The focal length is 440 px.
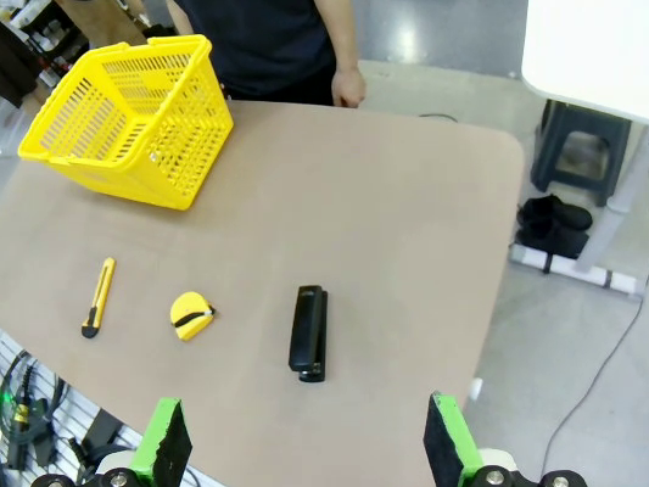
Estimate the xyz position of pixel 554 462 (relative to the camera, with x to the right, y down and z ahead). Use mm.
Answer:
(737, 671, 1141)

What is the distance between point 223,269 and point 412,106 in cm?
148.7

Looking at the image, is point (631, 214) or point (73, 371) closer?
point (73, 371)

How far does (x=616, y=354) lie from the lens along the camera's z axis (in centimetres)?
121.7

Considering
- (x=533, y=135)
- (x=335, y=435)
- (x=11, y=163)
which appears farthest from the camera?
(x=11, y=163)

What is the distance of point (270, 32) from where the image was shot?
85.9cm

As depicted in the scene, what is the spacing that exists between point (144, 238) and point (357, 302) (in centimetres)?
39.4

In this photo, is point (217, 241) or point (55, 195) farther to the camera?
point (55, 195)

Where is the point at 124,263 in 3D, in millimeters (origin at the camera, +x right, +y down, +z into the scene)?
(-343, 32, 708)

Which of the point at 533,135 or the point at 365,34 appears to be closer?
the point at 533,135

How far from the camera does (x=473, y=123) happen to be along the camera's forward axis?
175.2 centimetres

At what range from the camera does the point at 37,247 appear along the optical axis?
0.810 meters

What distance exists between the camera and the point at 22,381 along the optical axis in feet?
2.707

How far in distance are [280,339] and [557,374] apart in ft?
3.635

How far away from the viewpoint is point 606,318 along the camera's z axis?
4.199 ft

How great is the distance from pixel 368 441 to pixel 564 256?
3.919ft

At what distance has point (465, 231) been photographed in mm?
566

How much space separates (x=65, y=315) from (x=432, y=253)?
25.05 inches

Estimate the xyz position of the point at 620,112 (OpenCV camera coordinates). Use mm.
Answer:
(491, -223, 597)

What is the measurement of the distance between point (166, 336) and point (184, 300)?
68 millimetres

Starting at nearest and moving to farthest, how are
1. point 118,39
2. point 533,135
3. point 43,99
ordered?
1. point 533,135
2. point 118,39
3. point 43,99

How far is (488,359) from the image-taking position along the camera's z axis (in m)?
1.348

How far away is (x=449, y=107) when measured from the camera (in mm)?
1818
